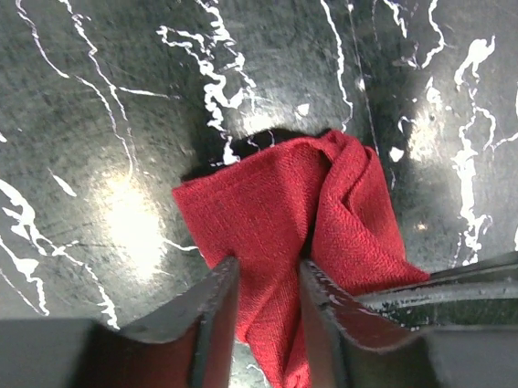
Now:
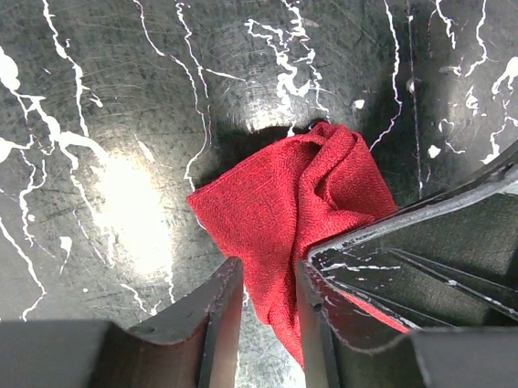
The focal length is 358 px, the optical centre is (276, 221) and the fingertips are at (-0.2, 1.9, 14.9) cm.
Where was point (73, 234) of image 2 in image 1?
out of view
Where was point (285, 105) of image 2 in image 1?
[217, 119]
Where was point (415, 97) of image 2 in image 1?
[366, 96]
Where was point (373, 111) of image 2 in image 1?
[320, 117]
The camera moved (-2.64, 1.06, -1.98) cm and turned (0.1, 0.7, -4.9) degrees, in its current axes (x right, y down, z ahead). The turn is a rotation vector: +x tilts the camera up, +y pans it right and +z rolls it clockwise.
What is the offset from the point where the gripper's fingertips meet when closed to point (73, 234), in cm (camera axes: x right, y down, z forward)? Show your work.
Same point in image 1: out of view, so can't triangulate
Estimated depth ≈ 16.8 cm
Right of the camera = (x - centre x) * depth / focal length = (73 - 276) * 16.8 / 358 = -9.5 cm
Down from the camera = (y - centre y) * depth / focal length = (234 - 221) * 16.8 / 358 = 0.6 cm
From the fingertips = (right, down, depth) - fingertips = (-9.5, 0.6, 16.8) - (-0.2, 1.9, 14.9) = (-9.3, -1.3, 1.9) cm
Between the fingers? no
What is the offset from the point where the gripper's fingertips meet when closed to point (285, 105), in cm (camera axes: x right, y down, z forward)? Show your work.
Same point in image 1: (217, 119)
Lens distortion: small
Without the rotation = (217, 119) rotated by (-0.1, -0.7, 4.9) degrees = (221, 115)
Disparity in x = 221 - 285 = -64 px
Pixels from centre = 221 - 276 = -55 px
Depth = (focal length * move right - pixels from centre * move ahead) / disparity = (358 * (-2.64) - (-55) * (-1.98)) / (-64) = (-945.12 - 108.9) / (-64) = -1054.02 / (-64) = 16.5 cm
Right of the camera = (x - centre x) * depth / focal length = (285 - 276) * 16.5 / 358 = 0.4 cm
Down from the camera = (y - centre y) * depth / focal length = (105 - 221) * 16.5 / 358 = -5.3 cm
From the fingertips = (right, down, depth) - fingertips = (0.4, -5.3, 16.5) - (-0.2, 1.9, 14.9) = (0.6, -7.2, 1.6) cm
Between the fingers? no
